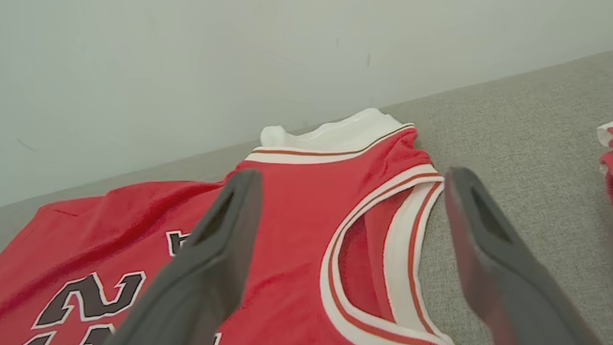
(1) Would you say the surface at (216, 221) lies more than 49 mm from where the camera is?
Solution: yes
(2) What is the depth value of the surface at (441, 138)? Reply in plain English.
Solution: Approximately 352 mm.
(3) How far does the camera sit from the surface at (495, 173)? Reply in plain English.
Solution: The surface at (495, 173) sits about 290 mm away.
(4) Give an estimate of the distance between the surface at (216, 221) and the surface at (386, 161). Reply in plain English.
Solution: Close to 234 mm.
